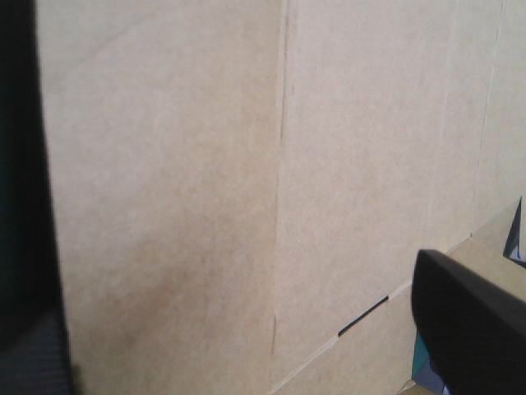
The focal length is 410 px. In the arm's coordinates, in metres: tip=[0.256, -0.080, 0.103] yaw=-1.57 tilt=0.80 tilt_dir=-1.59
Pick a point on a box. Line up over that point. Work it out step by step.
Box: pixel (206, 164)
Where the gripper would land: (191, 243)
Gap right in the picture ≈ 0.010 m
Gap up in the picture ≈ 0.026 m
Picture right, in the arm's axes = (cos(yaw), sin(yaw)) = (cos(-1.57), sin(-1.57)) = (0.001, -1.000)
Picture up, in the arm's axes = (-sin(yaw), cos(yaw)) = (1.000, 0.001)
Move = gap right × picture right + gap up × picture up = 0.010 × (0.001, -1.000) + 0.026 × (1.000, 0.001) = (0.026, -0.010) m
New position = tip + move = (0.256, -0.080) + (0.026, -0.010) = (0.282, -0.090) m
Distance to move = √(0.026² + (-0.010)²) = 0.028 m
Already lined up (within 0.02 m)? 0.028 ≥ 0.02, so no
